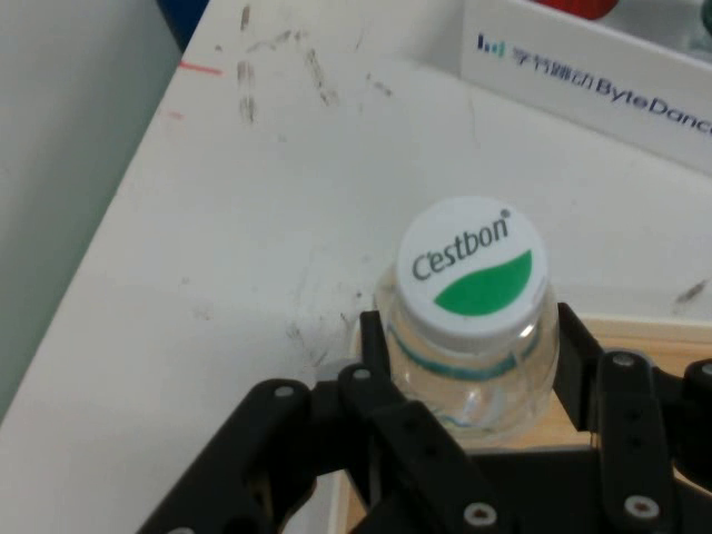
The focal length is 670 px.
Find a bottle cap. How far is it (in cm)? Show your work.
Location: (471, 264)
Edge pixels: (472, 197), (472, 350)
Size in pixels = 350 - 197 = 153 px
True size ≈ 3.7 cm
Depth = focal length * true size / size in pixels = 670 * 3.7 / 153 = 16.2 cm
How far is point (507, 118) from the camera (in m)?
0.437
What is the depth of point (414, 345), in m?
0.164
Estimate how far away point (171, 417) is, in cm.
37.9
